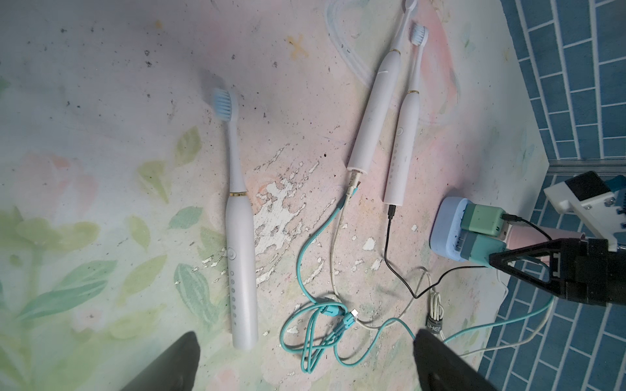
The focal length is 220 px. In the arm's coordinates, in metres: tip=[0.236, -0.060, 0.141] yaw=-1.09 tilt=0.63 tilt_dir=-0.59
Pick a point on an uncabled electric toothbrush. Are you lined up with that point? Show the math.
Uncabled electric toothbrush: at (240, 224)
Going straight down, the gripper lands at: (236, 252)
Offset right in the picture ≈ 0.004 m
Offset up in the picture ≈ 0.022 m
Picture right, in the arm's axes = (cos(yaw), sin(yaw)) = (cos(-1.09), sin(-1.09)) = (0.462, -0.887)
Picture up, in the arm's axes = (-sin(yaw), cos(yaw)) = (0.887, 0.462)
Move = offset right · picture right + offset up · picture up = 0.004 · (0.462, -0.887) + 0.022 · (0.887, 0.462) = (0.021, 0.007) m
Target = tip + move = (0.236, -0.060) + (0.021, 0.007) = (0.257, -0.053) m
Length of the move = √(0.021² + 0.007²) = 0.022 m
Lined up (within 0.02 m)? 0.022 ≥ 0.02, so no
